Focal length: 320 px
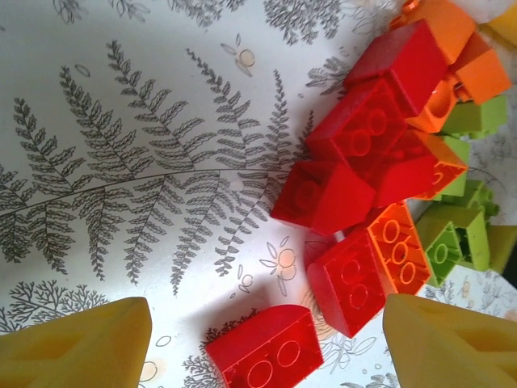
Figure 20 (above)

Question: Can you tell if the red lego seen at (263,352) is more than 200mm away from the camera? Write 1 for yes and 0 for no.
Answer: 0

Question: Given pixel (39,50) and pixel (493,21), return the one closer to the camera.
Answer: pixel (39,50)

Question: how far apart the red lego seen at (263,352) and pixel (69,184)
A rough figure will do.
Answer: 104mm

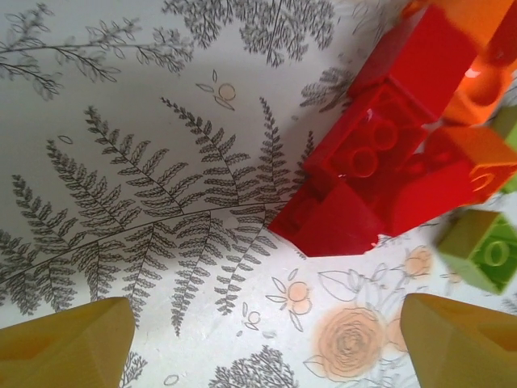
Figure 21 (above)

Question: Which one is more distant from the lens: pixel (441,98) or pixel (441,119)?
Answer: pixel (441,119)

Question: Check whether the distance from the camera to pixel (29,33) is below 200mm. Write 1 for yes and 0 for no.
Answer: 1

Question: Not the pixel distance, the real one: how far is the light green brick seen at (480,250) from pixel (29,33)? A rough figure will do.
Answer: 224mm

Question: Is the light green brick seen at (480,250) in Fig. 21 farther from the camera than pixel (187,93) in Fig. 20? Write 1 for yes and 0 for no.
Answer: 1

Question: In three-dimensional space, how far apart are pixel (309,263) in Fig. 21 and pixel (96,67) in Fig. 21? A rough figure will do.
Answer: 127mm

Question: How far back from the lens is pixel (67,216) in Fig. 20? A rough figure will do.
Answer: 113mm

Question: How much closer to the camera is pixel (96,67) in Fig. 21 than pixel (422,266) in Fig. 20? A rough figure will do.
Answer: 65mm

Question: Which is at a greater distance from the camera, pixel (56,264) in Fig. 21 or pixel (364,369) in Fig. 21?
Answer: pixel (364,369) in Fig. 21

